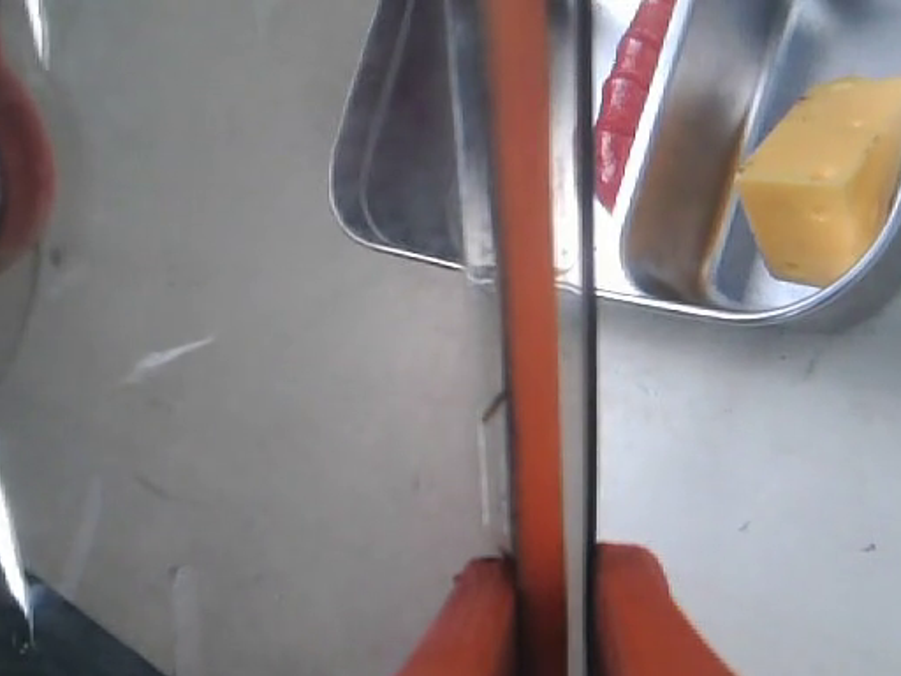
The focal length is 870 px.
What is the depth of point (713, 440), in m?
0.300
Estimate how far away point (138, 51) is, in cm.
58.7
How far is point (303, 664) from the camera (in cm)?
39.1
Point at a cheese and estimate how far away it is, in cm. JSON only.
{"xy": [829, 178], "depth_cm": 24.6}
